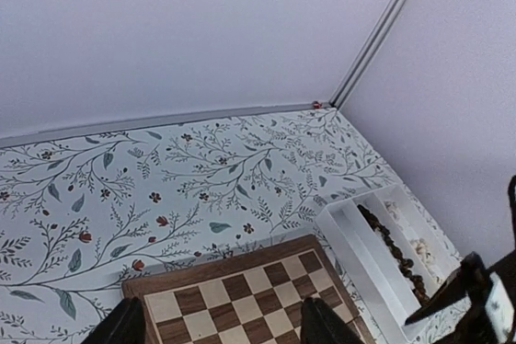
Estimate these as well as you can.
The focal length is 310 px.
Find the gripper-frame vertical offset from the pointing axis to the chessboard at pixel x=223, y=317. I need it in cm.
21.3 down
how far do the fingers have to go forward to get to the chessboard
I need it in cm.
14.6
